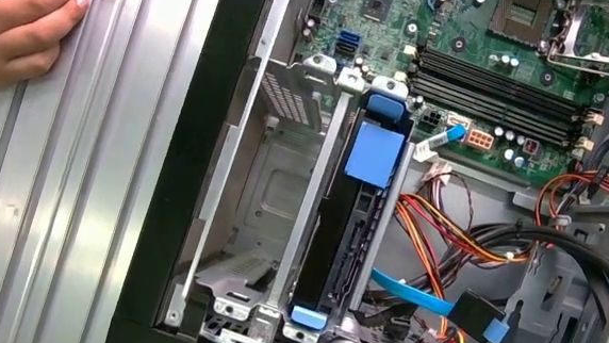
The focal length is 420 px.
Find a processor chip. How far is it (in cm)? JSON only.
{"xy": [521, 17], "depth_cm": 33.2}
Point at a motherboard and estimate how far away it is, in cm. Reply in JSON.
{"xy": [461, 34], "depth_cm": 33.4}
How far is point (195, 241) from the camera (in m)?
0.195
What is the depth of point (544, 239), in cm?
29.1
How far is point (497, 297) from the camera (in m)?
0.359
